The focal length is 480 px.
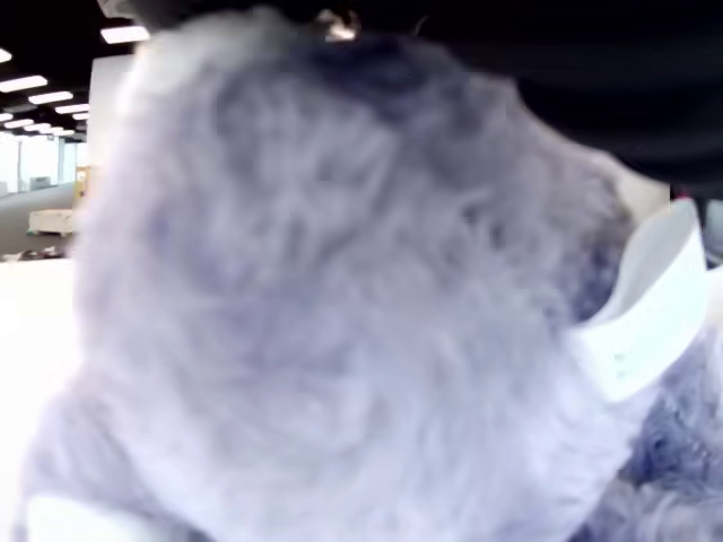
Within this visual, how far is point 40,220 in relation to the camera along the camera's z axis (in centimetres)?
428.6

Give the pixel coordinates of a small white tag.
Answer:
(650, 305)
